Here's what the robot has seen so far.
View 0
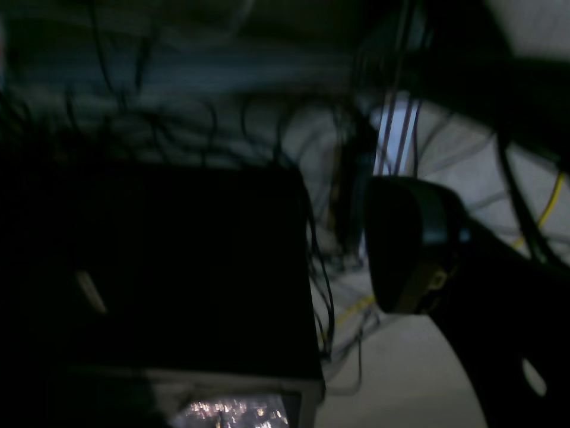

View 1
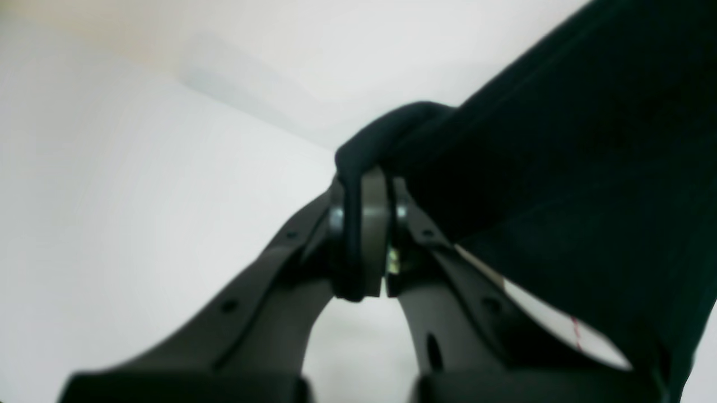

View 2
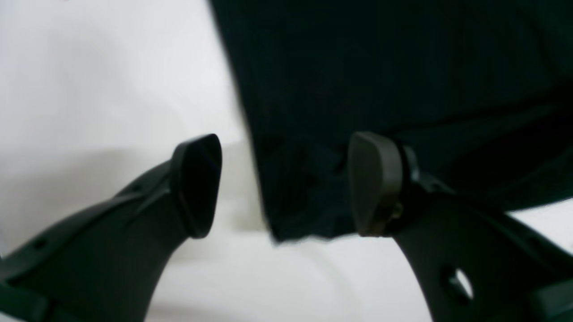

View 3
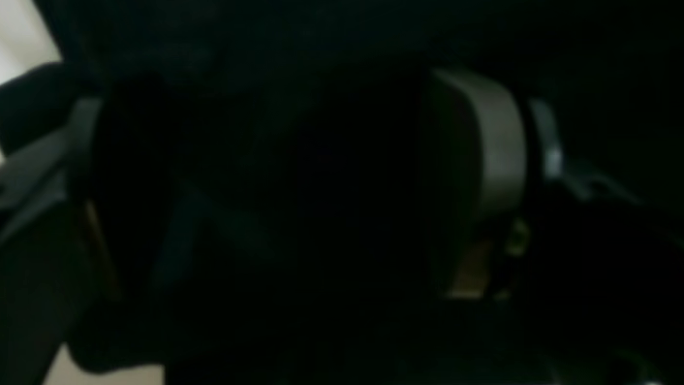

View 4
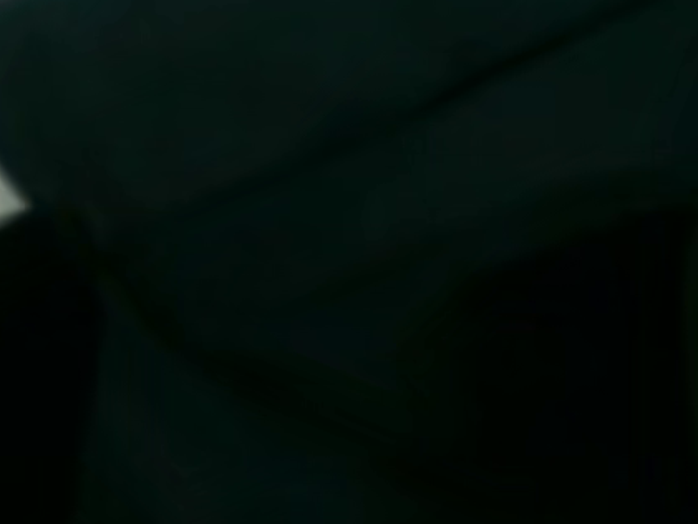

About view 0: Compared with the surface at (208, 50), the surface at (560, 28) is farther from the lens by 11 cm.
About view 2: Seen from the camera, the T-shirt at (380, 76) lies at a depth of 18 cm.
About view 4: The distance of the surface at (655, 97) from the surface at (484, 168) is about 2 cm.
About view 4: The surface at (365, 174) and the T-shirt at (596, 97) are 3 cm apart.
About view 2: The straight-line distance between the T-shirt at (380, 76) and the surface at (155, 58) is 17 cm.
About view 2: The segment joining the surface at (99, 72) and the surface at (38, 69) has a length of 5 cm.
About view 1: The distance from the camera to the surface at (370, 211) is 9 cm.
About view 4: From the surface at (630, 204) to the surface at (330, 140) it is 4 cm.
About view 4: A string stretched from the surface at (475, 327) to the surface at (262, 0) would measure 5 cm.
